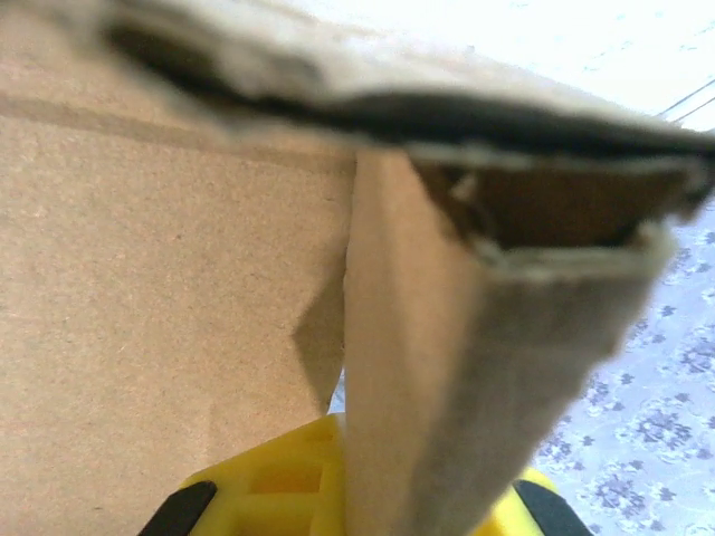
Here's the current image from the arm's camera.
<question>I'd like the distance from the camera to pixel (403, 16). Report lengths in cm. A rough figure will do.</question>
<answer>38 centimetres</answer>
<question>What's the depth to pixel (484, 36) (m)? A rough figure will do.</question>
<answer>0.40 metres</answer>
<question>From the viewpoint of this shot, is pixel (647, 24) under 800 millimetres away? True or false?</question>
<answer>true</answer>
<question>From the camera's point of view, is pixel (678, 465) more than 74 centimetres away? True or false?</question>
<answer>false</answer>
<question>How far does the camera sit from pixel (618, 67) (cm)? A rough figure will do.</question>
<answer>44 centimetres</answer>
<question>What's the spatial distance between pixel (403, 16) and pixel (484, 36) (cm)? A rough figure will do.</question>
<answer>8 centimetres</answer>
